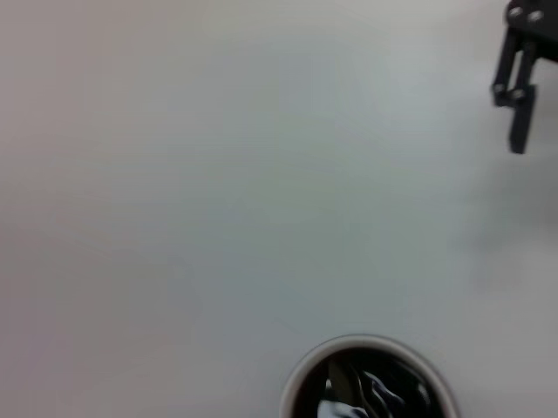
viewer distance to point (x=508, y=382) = 284 millimetres
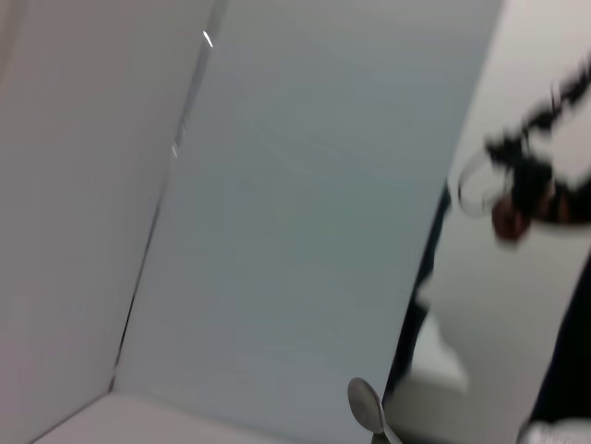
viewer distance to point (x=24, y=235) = 556 millimetres
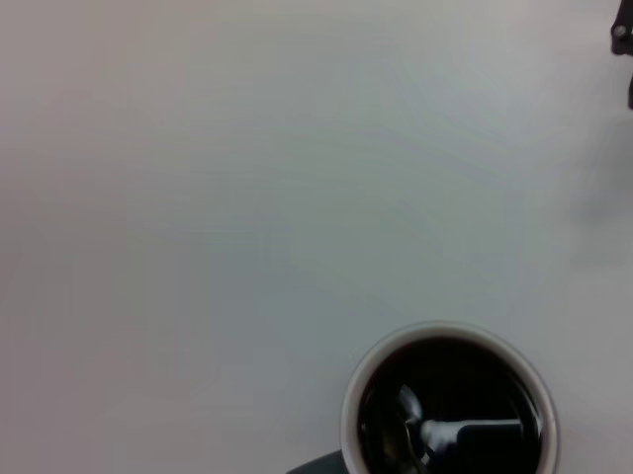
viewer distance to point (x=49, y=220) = 408 millimetres
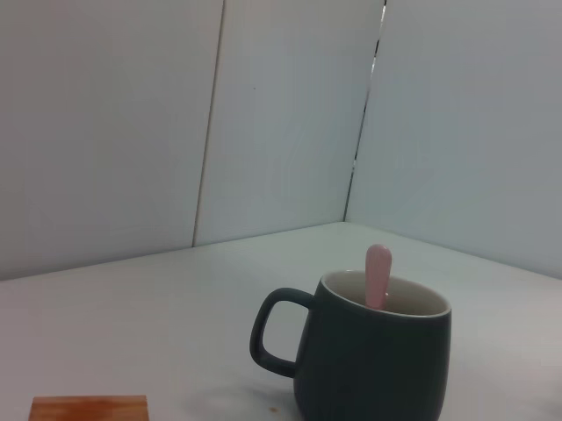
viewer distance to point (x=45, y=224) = 508 millimetres
